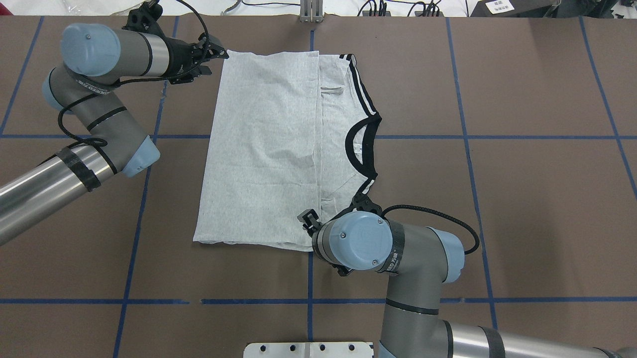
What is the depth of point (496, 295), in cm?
76.4
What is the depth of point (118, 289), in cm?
76.0
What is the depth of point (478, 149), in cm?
89.1
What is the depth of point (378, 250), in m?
0.451
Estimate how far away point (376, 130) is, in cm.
90.1
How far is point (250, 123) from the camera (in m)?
0.902
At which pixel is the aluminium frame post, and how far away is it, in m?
(310, 11), 0.992 m
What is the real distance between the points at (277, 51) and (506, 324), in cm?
88.2
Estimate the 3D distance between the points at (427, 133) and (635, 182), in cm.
51.9
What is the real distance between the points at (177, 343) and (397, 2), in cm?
120.9
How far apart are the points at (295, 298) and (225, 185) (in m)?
0.313
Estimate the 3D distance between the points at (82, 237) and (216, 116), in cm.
42.1
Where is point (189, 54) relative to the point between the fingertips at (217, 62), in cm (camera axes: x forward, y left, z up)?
-13.4, 1.5, -3.0
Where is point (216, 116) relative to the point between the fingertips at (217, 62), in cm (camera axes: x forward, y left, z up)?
10.5, 3.3, -10.6
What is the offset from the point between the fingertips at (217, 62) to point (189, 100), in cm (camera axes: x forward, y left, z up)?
12.0, 11.0, -6.2
